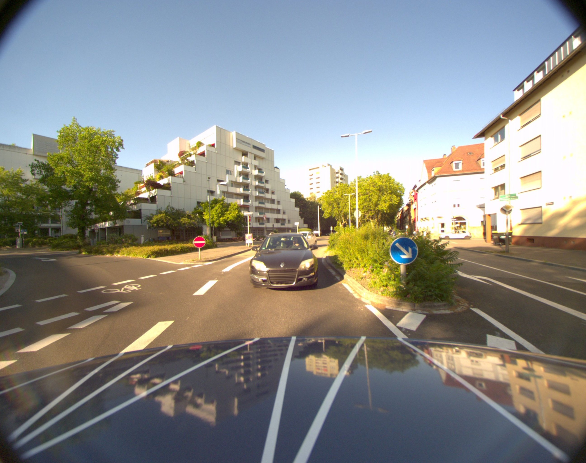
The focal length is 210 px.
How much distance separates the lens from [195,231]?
42.6 m

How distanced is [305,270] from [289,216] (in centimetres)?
6197

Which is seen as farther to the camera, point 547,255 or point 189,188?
point 189,188

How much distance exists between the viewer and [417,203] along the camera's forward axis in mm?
55345

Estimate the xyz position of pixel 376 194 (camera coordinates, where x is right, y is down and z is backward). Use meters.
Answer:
(17.37, -8.25, -43.10)

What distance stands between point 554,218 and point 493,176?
885 centimetres

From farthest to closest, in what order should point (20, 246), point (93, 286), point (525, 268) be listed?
1. point (20, 246)
2. point (525, 268)
3. point (93, 286)

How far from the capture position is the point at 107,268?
10.2 m

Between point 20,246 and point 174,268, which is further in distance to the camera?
point 20,246

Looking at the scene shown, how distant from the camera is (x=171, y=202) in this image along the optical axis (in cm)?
3878

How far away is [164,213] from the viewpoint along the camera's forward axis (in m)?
32.7

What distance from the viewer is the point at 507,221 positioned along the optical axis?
19.7 m

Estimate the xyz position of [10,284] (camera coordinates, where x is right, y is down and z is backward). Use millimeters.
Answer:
(-10359, 1840, -7509)

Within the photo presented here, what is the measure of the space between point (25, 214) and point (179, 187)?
35.1 m

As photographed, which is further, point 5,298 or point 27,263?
point 27,263

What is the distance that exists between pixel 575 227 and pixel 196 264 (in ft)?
76.1

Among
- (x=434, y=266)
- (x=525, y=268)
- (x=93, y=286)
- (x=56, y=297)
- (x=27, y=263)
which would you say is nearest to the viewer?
(x=434, y=266)

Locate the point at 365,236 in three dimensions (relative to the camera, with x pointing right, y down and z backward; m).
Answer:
(2.52, 0.11, -7.22)

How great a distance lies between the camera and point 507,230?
1971 cm

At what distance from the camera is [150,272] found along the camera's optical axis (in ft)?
29.0

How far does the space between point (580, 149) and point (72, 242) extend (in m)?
50.0

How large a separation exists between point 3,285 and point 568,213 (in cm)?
2959

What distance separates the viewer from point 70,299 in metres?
5.42
